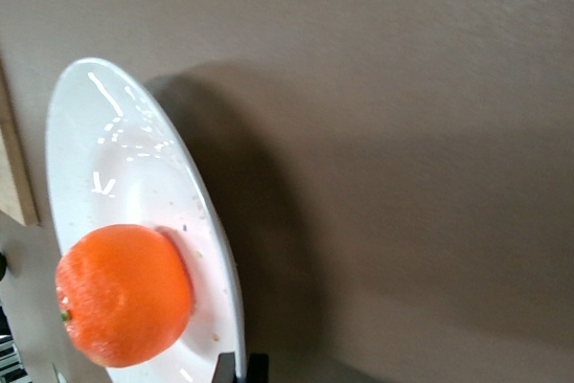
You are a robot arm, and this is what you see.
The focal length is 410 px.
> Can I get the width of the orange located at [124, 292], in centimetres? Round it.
6
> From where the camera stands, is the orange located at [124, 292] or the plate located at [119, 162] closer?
orange
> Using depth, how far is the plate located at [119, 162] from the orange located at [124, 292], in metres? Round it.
0.08
